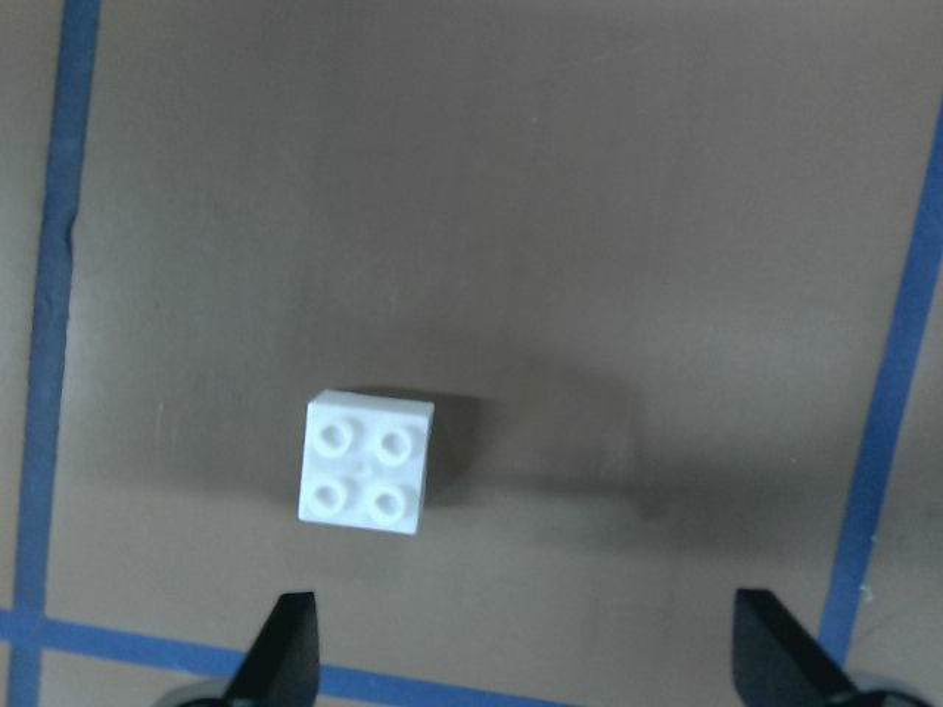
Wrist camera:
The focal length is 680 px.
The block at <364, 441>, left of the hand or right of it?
Left.

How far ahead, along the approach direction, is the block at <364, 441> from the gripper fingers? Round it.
2cm.

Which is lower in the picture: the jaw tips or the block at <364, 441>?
The jaw tips.

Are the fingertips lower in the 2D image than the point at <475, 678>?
No.

